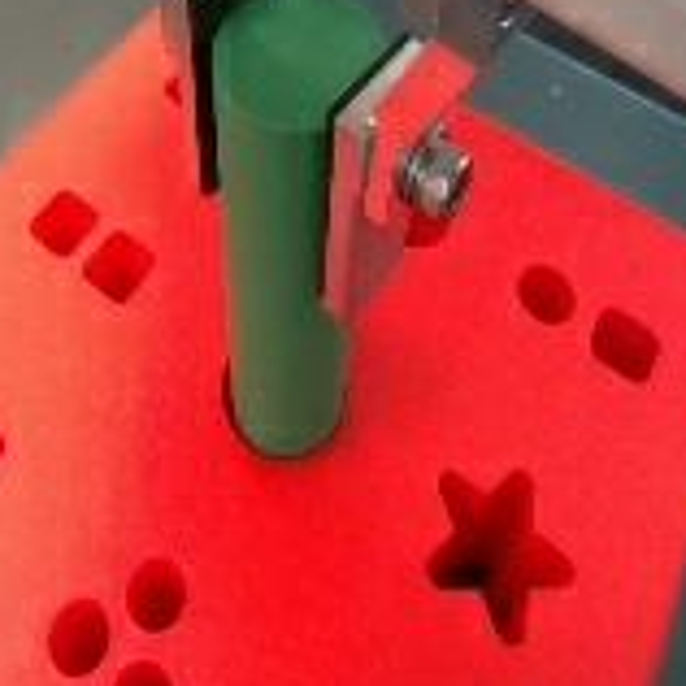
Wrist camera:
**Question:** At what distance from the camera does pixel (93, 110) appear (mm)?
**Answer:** 240 millimetres

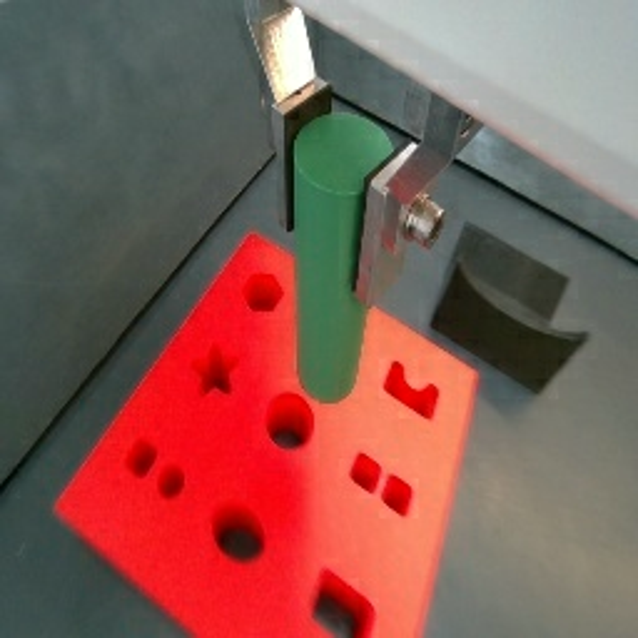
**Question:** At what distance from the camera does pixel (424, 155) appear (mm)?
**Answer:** 111 millimetres

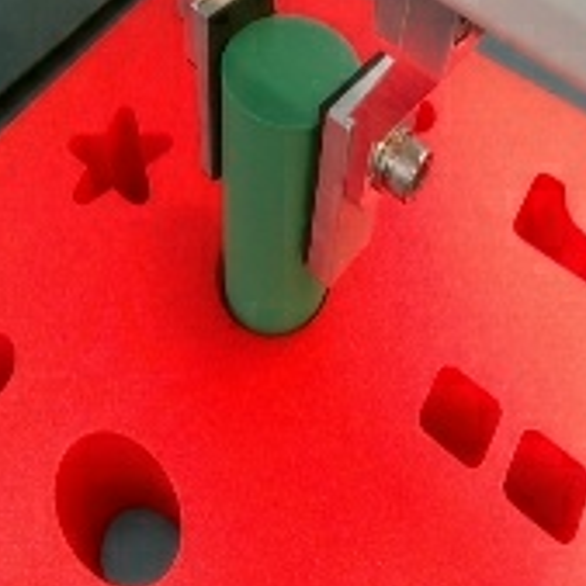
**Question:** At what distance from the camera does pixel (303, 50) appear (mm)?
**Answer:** 129 millimetres

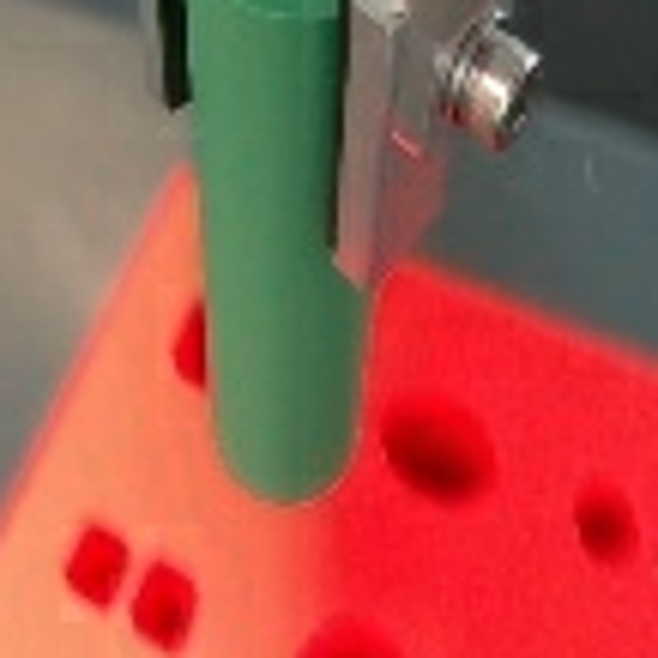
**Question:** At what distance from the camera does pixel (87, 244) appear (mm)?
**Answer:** 410 millimetres

